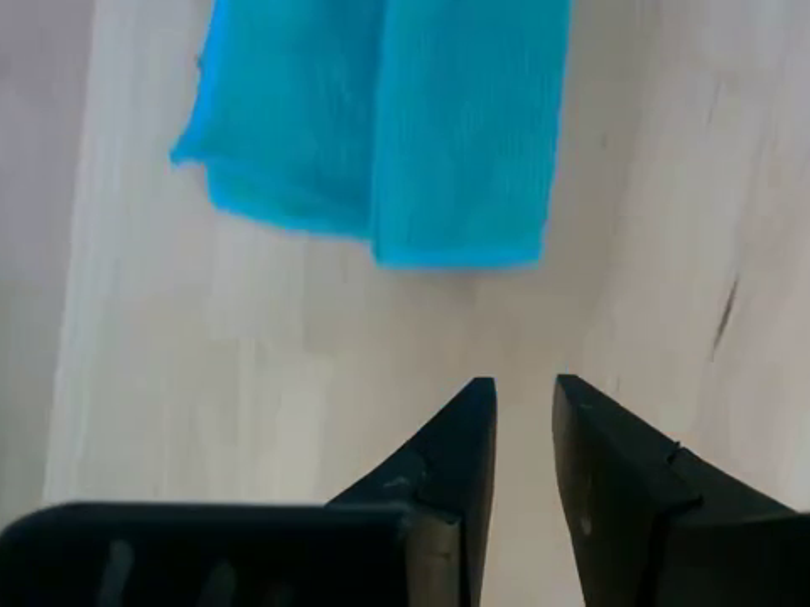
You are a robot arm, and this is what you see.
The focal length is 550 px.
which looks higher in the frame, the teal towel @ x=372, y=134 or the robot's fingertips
the teal towel @ x=372, y=134

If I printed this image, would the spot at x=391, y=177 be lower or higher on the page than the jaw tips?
higher

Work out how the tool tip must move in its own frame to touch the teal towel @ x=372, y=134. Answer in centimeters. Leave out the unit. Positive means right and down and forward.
(-4.7, -4.8, 10.3)

